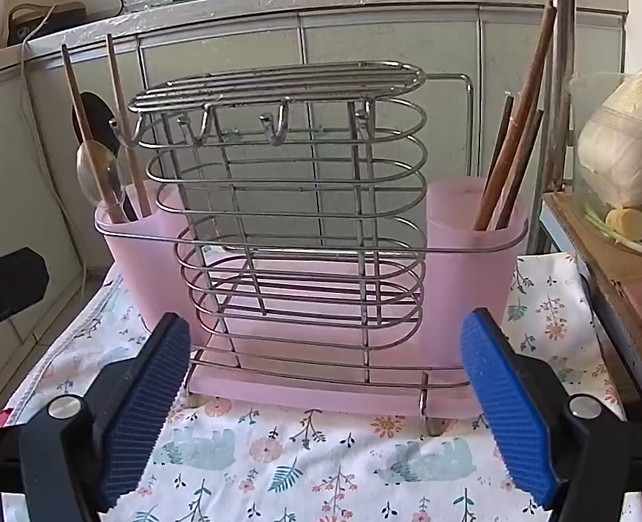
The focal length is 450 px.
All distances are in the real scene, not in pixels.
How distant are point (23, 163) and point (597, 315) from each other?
127.8 centimetres

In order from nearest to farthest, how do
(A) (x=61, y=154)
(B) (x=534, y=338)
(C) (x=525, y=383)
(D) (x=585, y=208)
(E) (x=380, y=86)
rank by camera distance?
(C) (x=525, y=383) < (E) (x=380, y=86) < (B) (x=534, y=338) < (D) (x=585, y=208) < (A) (x=61, y=154)

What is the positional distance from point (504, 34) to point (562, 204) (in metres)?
0.552

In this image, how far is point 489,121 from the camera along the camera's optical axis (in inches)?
37.47

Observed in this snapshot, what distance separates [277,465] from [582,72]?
1024 mm

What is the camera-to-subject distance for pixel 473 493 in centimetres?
25.6

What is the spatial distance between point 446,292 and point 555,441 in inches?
6.69

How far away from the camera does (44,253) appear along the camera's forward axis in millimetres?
1124

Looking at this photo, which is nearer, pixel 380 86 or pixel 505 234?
pixel 380 86

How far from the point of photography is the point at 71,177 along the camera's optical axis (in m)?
1.131

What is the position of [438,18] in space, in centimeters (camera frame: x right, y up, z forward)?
(25.2, 50.8, 83.6)

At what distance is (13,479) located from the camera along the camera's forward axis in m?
0.070

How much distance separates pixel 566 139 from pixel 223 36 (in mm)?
752

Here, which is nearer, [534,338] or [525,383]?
[525,383]

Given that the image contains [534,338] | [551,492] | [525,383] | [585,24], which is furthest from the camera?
[585,24]

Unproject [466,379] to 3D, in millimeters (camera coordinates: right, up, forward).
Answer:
(97, -82, 287)

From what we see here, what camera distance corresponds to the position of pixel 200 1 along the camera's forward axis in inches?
33.35

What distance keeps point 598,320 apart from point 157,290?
0.373 metres

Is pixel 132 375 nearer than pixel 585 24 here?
Yes

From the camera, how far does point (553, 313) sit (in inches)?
14.55

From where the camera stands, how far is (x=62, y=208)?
1190 millimetres

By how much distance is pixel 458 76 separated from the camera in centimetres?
89.3

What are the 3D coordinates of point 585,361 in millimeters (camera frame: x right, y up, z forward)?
(215, -89, 320)
